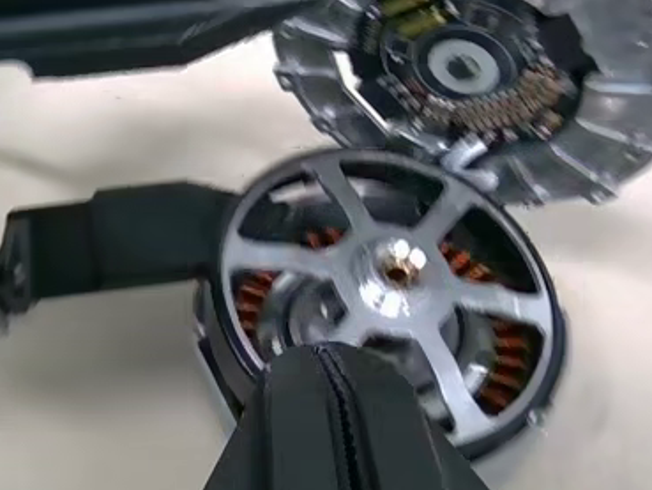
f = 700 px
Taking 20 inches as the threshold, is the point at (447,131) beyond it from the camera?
No
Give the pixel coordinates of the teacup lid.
I don't see the teacup lid anywhere in the frame.
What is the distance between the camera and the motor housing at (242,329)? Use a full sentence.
Judging by eye, the motor housing at (242,329) is 6.3 inches from the camera.
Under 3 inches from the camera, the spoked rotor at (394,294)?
No
